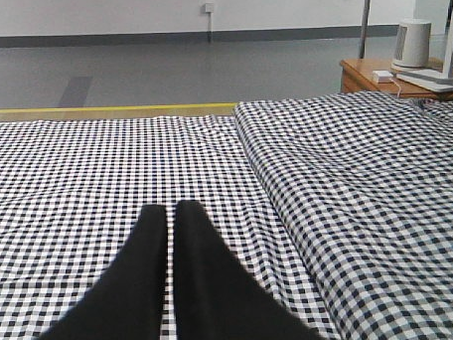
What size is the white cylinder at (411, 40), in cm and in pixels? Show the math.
Real span ≈ 17.7 cm
Edges: (410, 67), (413, 19)
Apparent span = √((413 − 410)² + (67 − 19)²) = 48 px
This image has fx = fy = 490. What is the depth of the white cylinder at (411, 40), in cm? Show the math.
Distance = focal length × real span ÷ apparent span = 490 × 17.7 ÷ 48 = 180.7 cm
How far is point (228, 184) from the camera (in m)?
1.086
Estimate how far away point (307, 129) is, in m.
1.203
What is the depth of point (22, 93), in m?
3.263
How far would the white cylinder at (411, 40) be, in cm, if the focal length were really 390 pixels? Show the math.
Distance = focal length × real span ÷ apparent span = 390 × 17.7 ÷ 48 = 143.8 cm
